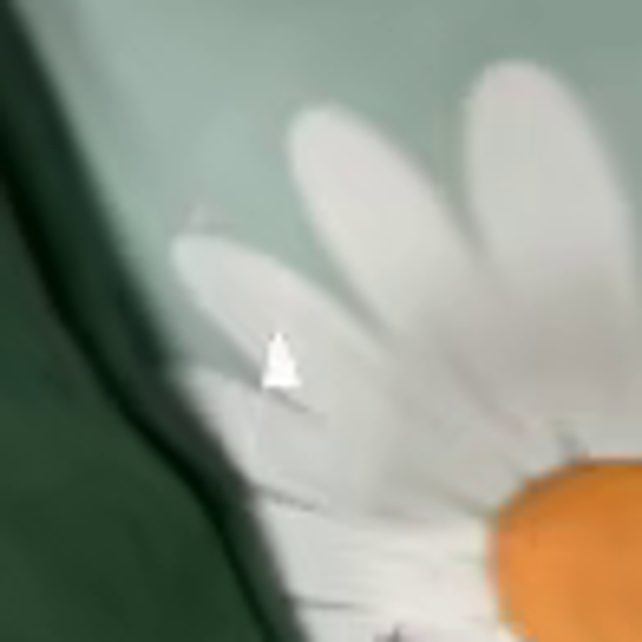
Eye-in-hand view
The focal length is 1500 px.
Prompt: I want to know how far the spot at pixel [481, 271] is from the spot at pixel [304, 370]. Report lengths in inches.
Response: 1.2 inches

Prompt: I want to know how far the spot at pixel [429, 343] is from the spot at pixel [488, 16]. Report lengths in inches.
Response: 1.6 inches

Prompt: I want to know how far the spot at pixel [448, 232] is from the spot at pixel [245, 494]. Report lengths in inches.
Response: 2.2 inches

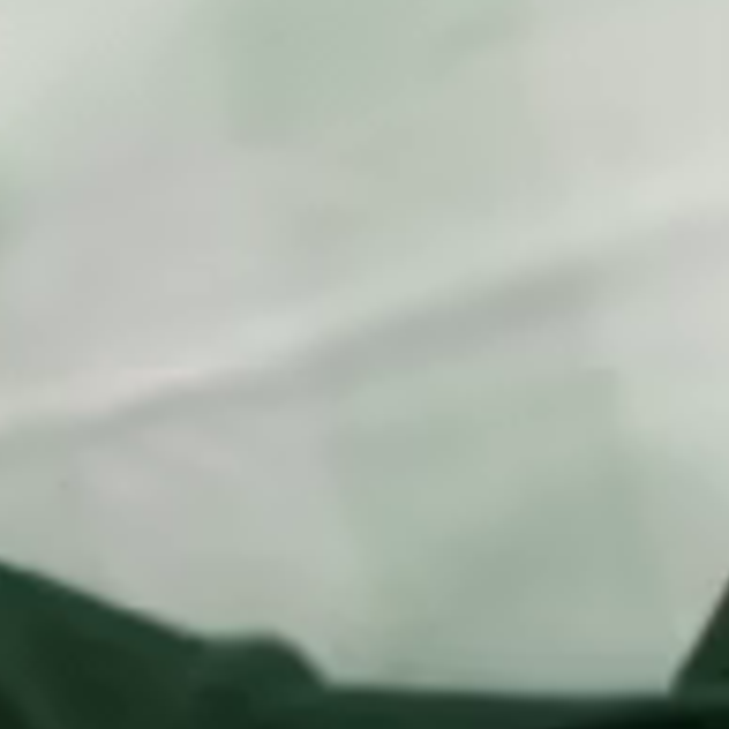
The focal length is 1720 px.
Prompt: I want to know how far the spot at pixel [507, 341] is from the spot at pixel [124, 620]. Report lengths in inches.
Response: 2.8 inches

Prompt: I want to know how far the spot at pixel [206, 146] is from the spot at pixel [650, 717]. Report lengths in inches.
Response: 3.7 inches

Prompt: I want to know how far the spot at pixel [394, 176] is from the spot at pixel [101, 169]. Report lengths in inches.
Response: 1.7 inches

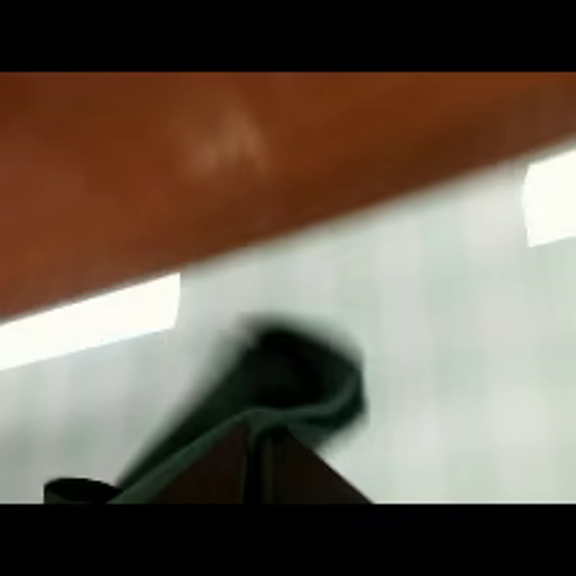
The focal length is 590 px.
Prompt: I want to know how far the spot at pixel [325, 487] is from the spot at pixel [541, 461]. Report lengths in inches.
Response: 13.4 inches

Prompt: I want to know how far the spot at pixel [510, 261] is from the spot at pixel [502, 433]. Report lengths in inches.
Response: 5.4 inches

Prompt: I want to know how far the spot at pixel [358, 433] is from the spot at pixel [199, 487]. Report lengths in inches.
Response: 14.2 inches

